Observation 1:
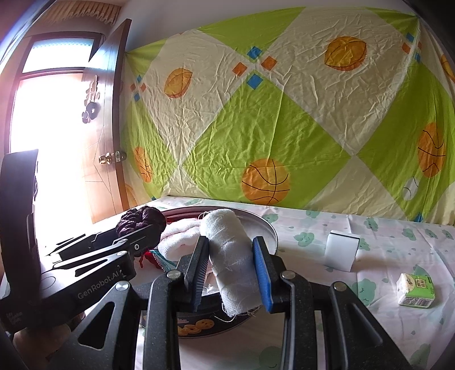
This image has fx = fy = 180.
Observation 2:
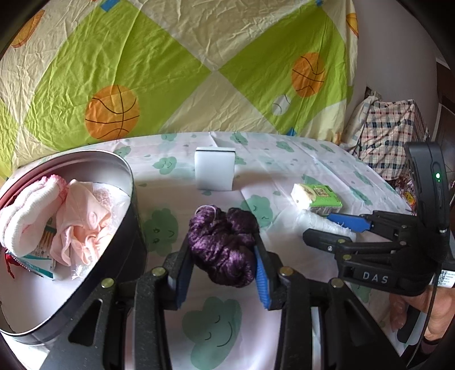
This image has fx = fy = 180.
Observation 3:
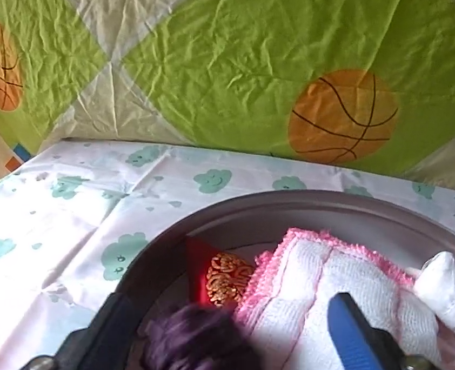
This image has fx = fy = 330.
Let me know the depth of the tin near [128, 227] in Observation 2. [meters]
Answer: 0.110
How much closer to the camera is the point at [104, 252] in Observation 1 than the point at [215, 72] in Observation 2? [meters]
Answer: 0.237
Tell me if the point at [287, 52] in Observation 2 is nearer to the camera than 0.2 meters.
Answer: No.
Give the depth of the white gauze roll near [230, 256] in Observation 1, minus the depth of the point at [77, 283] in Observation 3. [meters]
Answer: -0.135
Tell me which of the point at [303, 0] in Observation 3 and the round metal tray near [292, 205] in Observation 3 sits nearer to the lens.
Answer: round metal tray near [292, 205] in Observation 3
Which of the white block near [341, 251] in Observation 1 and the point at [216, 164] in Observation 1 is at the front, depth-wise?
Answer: white block near [341, 251] in Observation 1
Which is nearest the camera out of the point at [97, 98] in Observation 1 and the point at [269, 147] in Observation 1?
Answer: point at [269, 147] in Observation 1
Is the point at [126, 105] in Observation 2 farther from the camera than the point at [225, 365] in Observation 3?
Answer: Yes.
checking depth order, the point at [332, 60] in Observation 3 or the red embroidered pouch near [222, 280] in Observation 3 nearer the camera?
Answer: red embroidered pouch near [222, 280] in Observation 3
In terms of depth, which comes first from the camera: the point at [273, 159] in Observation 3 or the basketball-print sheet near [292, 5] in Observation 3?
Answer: basketball-print sheet near [292, 5] in Observation 3
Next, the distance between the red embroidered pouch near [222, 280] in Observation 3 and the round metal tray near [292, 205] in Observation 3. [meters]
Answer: 0.100
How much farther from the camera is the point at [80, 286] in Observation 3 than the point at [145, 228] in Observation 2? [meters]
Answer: 0.054
